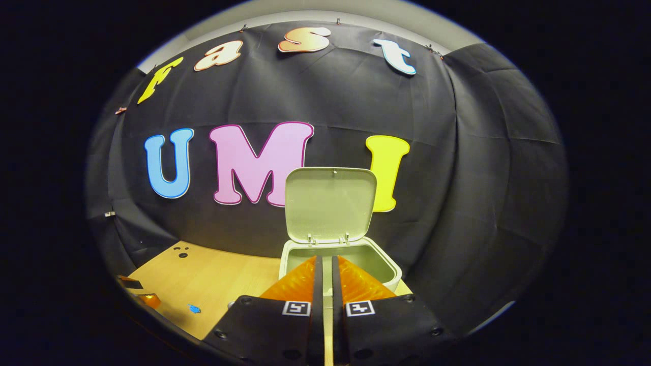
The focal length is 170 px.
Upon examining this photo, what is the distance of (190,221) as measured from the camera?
0.529m

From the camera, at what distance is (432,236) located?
0.631m

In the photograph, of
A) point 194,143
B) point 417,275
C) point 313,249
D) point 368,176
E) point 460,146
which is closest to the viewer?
point 368,176

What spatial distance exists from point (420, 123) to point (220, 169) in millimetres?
737

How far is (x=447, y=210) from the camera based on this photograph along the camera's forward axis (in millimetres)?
579

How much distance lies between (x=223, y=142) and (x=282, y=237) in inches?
17.64

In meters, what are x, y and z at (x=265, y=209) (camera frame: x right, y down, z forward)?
(-0.206, 0.085, 0.536)

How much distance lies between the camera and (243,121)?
427 millimetres

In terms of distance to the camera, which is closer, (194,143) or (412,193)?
(194,143)

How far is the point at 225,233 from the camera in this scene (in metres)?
0.573

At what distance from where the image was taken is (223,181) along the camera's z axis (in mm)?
476

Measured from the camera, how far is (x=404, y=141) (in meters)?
0.502

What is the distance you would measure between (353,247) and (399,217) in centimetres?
32.6

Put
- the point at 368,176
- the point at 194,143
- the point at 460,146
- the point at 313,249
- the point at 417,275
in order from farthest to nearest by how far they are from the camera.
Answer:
1. the point at 417,275
2. the point at 460,146
3. the point at 194,143
4. the point at 313,249
5. the point at 368,176

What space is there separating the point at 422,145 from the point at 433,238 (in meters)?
0.492

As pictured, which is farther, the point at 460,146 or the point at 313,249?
the point at 460,146

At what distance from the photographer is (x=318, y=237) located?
365 millimetres

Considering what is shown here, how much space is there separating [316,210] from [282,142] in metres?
0.266

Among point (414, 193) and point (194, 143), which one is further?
point (414, 193)

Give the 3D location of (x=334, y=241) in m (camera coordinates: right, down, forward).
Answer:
(0.021, 0.144, 0.368)

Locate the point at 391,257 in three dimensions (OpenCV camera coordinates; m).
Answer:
(0.324, 0.386, 0.691)

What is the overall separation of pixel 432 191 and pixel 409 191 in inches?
5.16

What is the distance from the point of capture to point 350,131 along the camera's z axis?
0.480m
